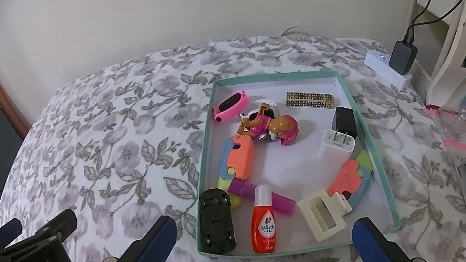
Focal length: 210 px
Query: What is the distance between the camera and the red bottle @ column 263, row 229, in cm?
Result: 21.2 centimeters
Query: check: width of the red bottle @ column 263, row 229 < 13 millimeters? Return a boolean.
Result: false
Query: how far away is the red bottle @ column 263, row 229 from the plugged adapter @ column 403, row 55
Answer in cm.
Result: 41.1 centimeters
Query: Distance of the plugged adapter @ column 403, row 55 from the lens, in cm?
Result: 32.2 centimeters
